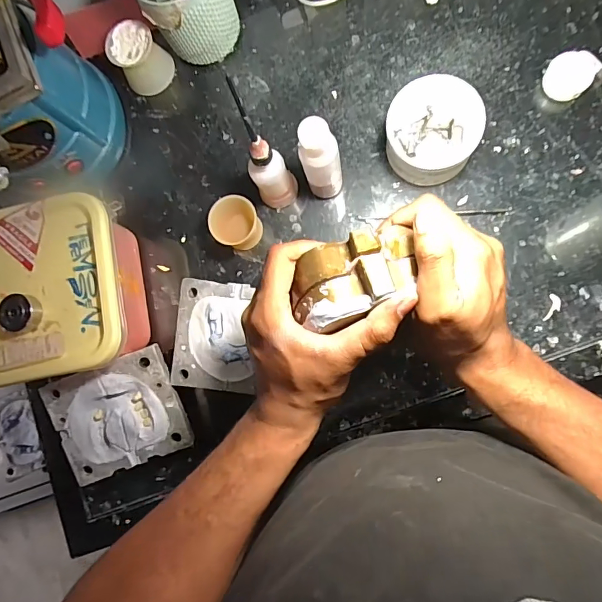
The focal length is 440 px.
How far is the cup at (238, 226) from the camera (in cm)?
48.9
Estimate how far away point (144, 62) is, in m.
0.491
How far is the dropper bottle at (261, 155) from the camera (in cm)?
41.9
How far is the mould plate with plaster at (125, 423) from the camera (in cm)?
45.8
